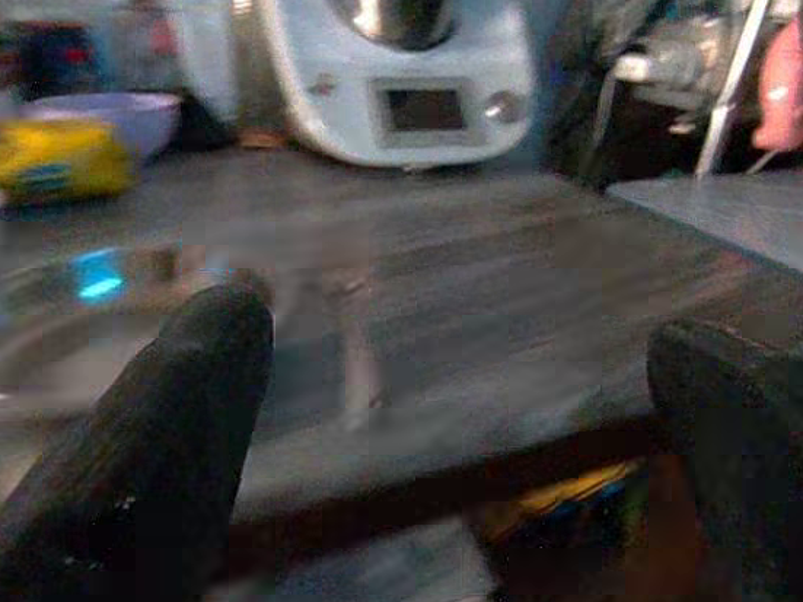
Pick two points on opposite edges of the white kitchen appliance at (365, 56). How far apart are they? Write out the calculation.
Real span ≈ 29.5 cm
Edges: (270, 56), (532, 56)
Span in the image = 532 - 270 = 262 px
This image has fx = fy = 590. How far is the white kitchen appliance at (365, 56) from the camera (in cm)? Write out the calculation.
Depth = focal length × real span / span in the image = 590 × 29.5 / 262 = 66.4 cm
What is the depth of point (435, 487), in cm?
26.5
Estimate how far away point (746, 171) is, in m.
0.726
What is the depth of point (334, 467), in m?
0.242
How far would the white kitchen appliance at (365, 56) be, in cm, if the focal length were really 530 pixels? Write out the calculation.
Depth = focal length × real span / span in the image = 530 × 29.5 / 262 = 59.7 cm
